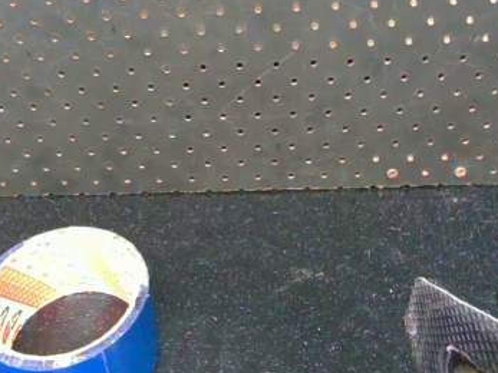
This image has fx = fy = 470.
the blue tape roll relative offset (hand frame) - 0.041 m to the left, 0.120 m down and 0.066 m forward
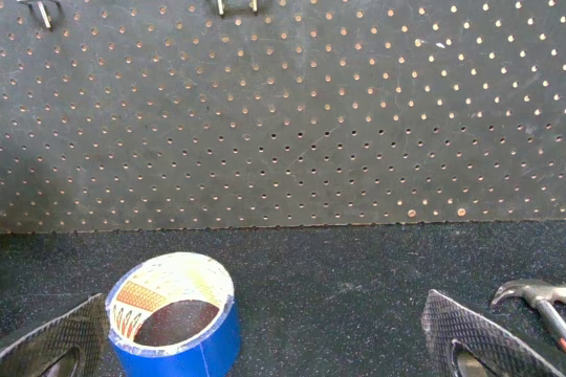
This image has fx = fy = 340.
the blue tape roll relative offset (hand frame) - 0.042 m to the left, 0.119 m down and 0.066 m forward
